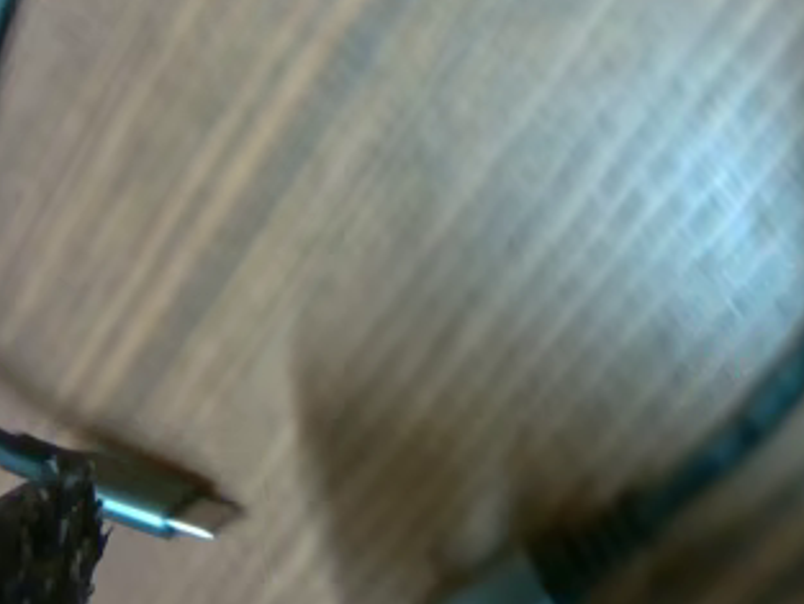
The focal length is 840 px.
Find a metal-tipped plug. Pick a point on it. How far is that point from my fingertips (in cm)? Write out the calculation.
Where the fingertips would meet: pixel (499, 525), depth ≈ 9.5 cm
Metal-tipped plug: pixel (163, 502), depth ≈ 14.1 cm
Forward = object depth − fingertip depth = 14.1 − 9.5 = 4.6 cm
Right of the fingertips ≈ -5.8 cm
Down from the fingertips ≈ 1.3 cm
Distance = √(forward² + right² + down²) = √(4.6² + (-5.8)² + 1.3²) = 7.5 cm
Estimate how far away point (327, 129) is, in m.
0.129
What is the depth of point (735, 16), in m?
0.104
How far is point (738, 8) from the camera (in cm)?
10.4
